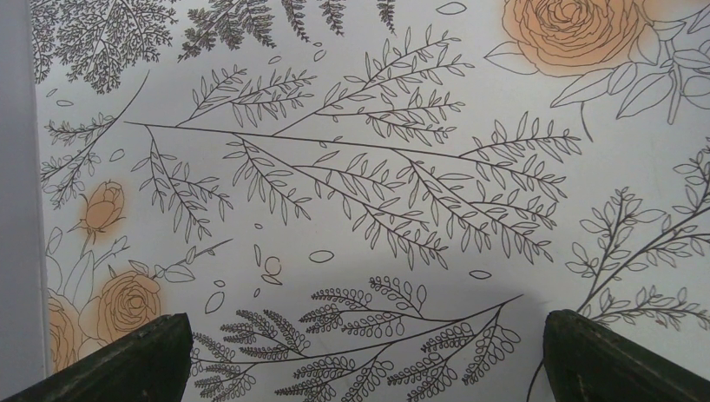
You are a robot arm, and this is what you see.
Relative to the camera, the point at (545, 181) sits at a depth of 0.105 metres.
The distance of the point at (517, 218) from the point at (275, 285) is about 0.075 metres.
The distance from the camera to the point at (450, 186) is 0.111 metres.
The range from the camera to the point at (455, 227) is 0.109 metres.
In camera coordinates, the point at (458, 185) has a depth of 0.110 metres.
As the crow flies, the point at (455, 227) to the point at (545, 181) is 0.028 metres.
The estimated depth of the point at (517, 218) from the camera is 0.105 metres.
